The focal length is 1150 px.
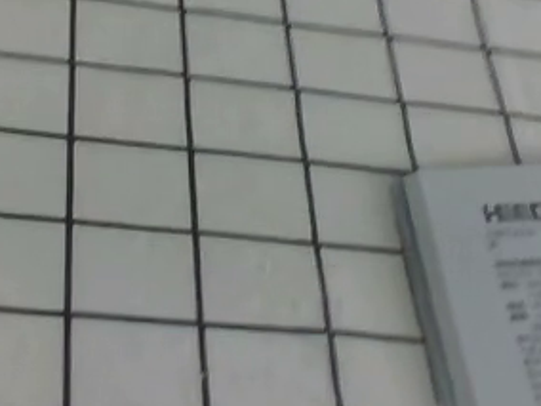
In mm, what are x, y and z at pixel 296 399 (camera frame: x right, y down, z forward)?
(9, 69, 407)

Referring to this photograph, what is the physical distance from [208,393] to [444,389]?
0.088m

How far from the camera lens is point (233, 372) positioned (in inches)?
16.00

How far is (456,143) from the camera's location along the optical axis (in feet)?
1.643

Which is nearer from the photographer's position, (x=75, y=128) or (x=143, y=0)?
(x=75, y=128)

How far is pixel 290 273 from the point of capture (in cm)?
43.8

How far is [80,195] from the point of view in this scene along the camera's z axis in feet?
1.425

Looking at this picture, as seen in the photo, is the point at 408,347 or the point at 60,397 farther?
the point at 408,347

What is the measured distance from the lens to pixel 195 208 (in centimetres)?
44.6

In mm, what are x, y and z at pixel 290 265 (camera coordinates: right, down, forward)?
(8, 24, 440)

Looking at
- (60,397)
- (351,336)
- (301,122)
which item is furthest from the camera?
(301,122)

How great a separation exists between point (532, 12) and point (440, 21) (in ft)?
0.166

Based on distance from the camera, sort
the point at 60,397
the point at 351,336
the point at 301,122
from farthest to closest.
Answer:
the point at 301,122 > the point at 351,336 > the point at 60,397

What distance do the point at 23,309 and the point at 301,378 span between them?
102mm

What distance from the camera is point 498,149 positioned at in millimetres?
506

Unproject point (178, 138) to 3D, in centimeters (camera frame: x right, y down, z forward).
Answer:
(-3.7, -2.6, 46.3)

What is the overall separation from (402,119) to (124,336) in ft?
0.553

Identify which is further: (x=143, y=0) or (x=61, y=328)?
(x=143, y=0)

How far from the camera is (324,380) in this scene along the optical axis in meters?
0.414

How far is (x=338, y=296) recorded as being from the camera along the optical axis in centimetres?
43.8

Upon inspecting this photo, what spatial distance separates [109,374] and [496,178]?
19.2cm

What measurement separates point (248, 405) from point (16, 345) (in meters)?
0.083

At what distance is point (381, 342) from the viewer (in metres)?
0.431
